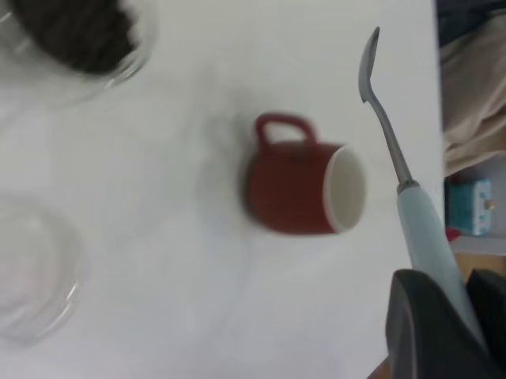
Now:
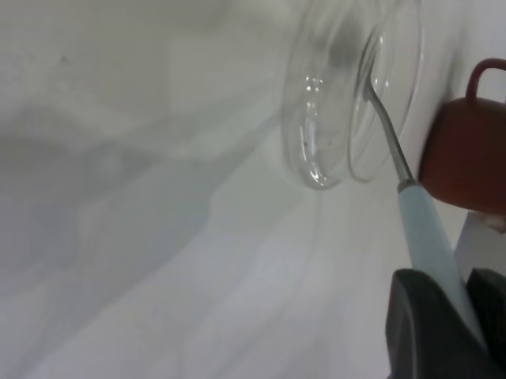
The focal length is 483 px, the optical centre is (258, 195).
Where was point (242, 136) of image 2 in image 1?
out of view
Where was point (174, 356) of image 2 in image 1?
out of view
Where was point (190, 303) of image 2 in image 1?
out of view
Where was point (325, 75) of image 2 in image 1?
out of view
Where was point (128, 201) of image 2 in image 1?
out of view
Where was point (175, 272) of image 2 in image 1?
out of view
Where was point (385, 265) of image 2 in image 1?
[257, 307]
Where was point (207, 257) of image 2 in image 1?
out of view
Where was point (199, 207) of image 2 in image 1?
out of view
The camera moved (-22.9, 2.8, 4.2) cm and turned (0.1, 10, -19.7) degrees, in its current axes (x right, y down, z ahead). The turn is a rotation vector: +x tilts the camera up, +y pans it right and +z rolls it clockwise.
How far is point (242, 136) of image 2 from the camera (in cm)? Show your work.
Match in image 1: out of view, so can't triangulate
Estimated depth: about 16.0 cm
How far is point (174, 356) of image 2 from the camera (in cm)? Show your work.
Match in image 1: out of view, so can't triangulate
Estimated depth: about 16.9 cm
